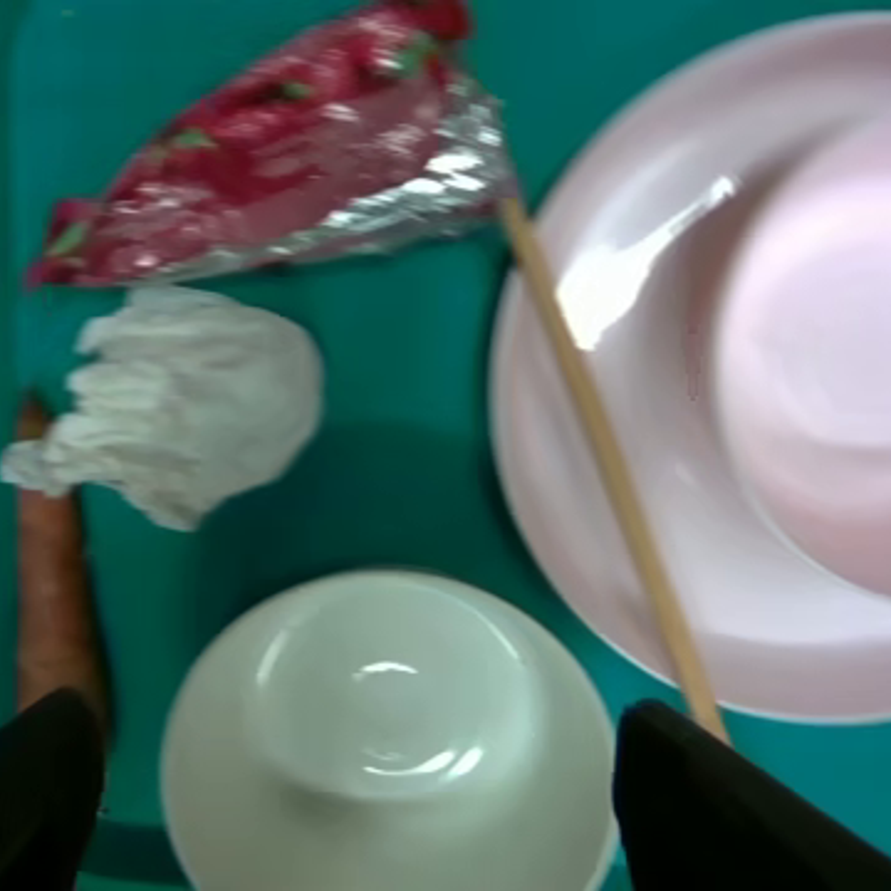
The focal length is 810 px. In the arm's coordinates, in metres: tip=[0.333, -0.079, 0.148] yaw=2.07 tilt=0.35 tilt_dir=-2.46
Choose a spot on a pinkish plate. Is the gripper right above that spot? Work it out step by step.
Pinkish plate: at (830, 654)
Where the gripper would land: (390, 505)
Error right in the picture ≈ 0.129 m
Error up in the picture ≈ -0.039 m
Picture right, in the arm's axes = (cos(yaw), sin(yaw)) = (cos(2.07), sin(2.07)) = (-0.479, 0.878)
Picture up, in the arm's axes = (-sin(yaw), cos(yaw)) = (-0.878, -0.479)
Move = error right × picture right + error up × picture up = 0.129 × (-0.479, 0.878) + (-0.039) × (-0.878, -0.479) = (-0.028, 0.132) m
New position = tip + move = (0.333, -0.079) + (-0.028, 0.132) = (0.305, 0.053) m
Length of the move = √((-0.028)² + 0.132²) = 0.135 m
Lined up (within 0.02 m)? 0.135 ≥ 0.02, so no
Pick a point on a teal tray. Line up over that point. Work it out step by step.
Teal tray: at (75, 73)
Where the gripper would land: (390, 505)
Error right in the picture ≈ -0.094 m
Error up in the picture ≈ 0.126 m
Picture right, in the arm's axes = (cos(yaw), sin(yaw)) = (cos(2.07), sin(2.07)) = (-0.479, 0.878)
Picture up, in the arm's axes = (-sin(yaw), cos(yaw)) = (-0.878, -0.479)
Move = error right × picture right + error up × picture up = -0.094 × (-0.479, 0.878) + 0.126 × (-0.878, -0.479) = (-0.066, -0.143) m
New position = tip + move = (0.333, -0.079) + (-0.066, -0.143) = (0.267, -0.222) m
Length of the move = √((-0.066)² + (-0.143)²) = 0.157 m
Lined up already (within 0.02 m)? 0.157 ≥ 0.02, so no
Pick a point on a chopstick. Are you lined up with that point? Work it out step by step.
Chopstick: at (511, 209)
Where the gripper would land: (390, 505)
Error right in the picture ≈ 0.030 m
Error up in the picture ≈ 0.083 m
Picture right, in the arm's axes = (cos(yaw), sin(yaw)) = (cos(2.07), sin(2.07)) = (-0.479, 0.878)
Picture up, in the arm's axes = (-sin(yaw), cos(yaw)) = (-0.878, -0.479)
Move = error right × picture right + error up × picture up = 0.030 × (-0.479, 0.878) + 0.083 × (-0.878, -0.479) = (-0.087, -0.013) m
New position = tip + move = (0.333, -0.079) + (-0.087, -0.013) = (0.246, -0.092) m
Length of the move = √((-0.087)² + (-0.013)²) = 0.088 m
Lined up (within 0.02 m)? 0.088 ≥ 0.02, so no
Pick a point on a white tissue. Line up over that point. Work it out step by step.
White tissue: at (191, 421)
Where the gripper would land: (390, 505)
Error right in the picture ≈ -0.051 m
Error up in the picture ≈ 0.027 m
Picture right, in the arm's axes = (cos(yaw), sin(yaw)) = (cos(2.07), sin(2.07)) = (-0.479, 0.878)
Picture up, in the arm's axes = (-sin(yaw), cos(yaw)) = (-0.878, -0.479)
Move = error right × picture right + error up × picture up = -0.051 × (-0.479, 0.878) + 0.027 × (-0.878, -0.479) = (0.001, -0.058) m
New position = tip + move = (0.333, -0.079) + (0.001, -0.058) = (0.334, -0.137) m
Length of the move = √(0.001² + (-0.058)²) = 0.058 m
Lined up already (within 0.02 m)? 0.058 ≥ 0.02, so no
